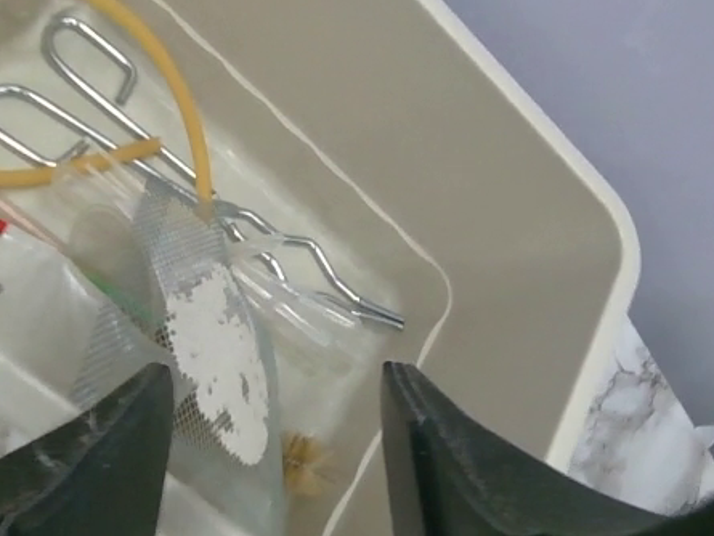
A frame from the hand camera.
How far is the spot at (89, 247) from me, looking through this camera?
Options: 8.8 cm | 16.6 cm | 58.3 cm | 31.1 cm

31.1 cm

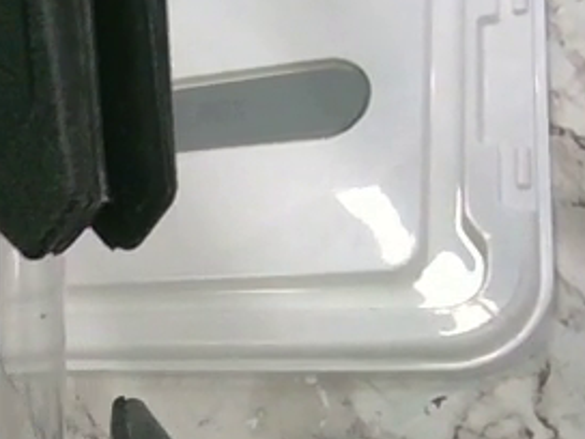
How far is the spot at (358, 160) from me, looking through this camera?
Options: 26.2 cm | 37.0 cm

37.0 cm

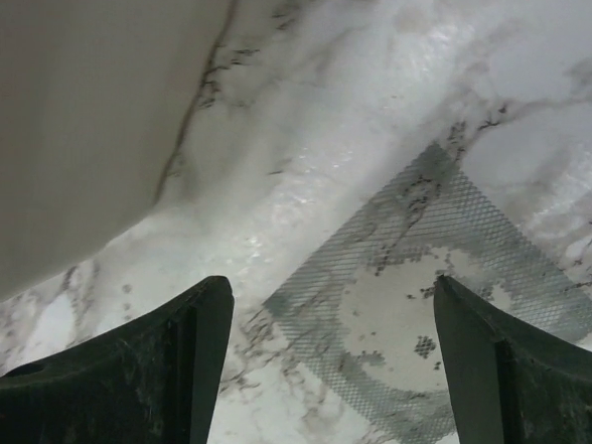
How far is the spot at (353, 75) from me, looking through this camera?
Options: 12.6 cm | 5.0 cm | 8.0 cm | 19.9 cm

19.9 cm

